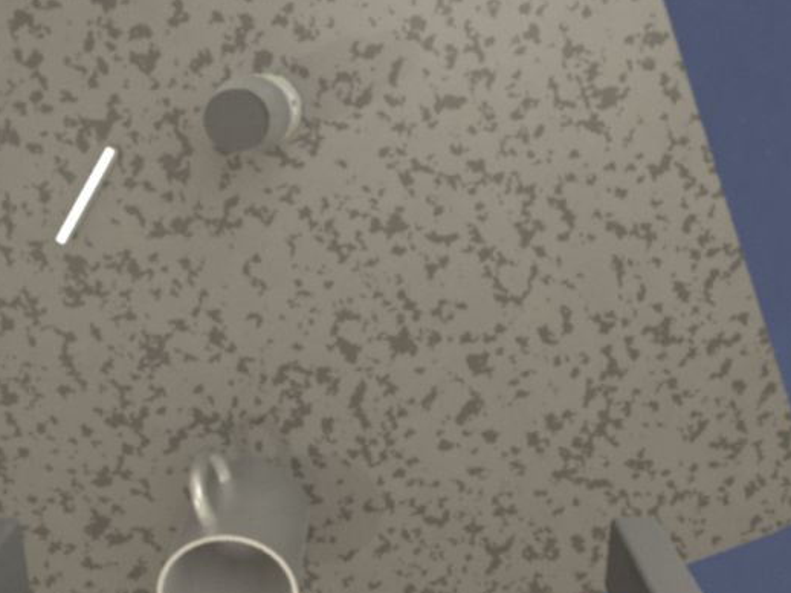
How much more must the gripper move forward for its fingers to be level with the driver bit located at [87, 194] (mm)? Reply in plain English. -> In the gripper's forward direction, the gap from the tips to the driver bit located at [87, 194] measures 361 mm.
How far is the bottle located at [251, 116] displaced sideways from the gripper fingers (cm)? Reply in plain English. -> The lateral move that lines the hand up with the bottle located at [251, 116] is 5.1 cm to the left.
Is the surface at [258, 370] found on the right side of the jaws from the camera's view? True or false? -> false
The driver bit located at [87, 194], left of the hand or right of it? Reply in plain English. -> In the photo, the driver bit located at [87, 194] is found to the left of the gripper.
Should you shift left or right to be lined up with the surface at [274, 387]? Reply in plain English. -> To grasp the surface at [274, 387], the jaws have to slide left.
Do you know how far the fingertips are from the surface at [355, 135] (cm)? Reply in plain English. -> Distance from the claw tips to the surface at [355, 135] is estimated at 37.2 cm.
